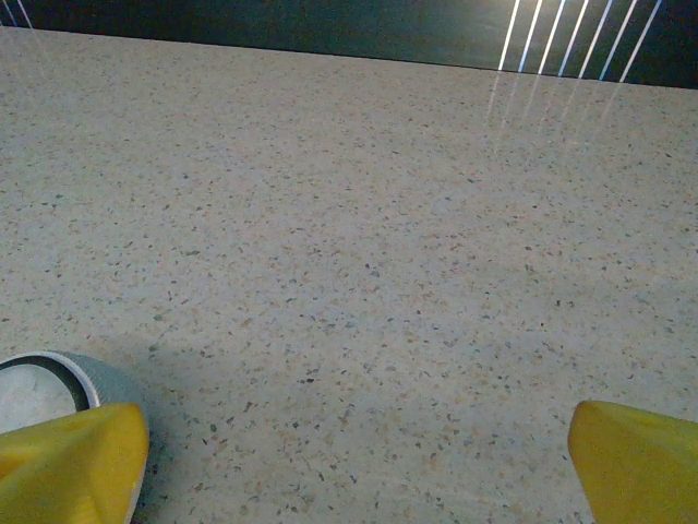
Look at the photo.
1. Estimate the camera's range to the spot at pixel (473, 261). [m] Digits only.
0.235
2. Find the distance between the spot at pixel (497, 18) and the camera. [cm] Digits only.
37.6
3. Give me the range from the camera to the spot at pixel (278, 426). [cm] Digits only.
17.2
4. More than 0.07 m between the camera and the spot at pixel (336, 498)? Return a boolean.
True
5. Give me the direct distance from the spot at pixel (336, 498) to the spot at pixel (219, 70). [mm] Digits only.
377
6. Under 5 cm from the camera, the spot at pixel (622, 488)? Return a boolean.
False
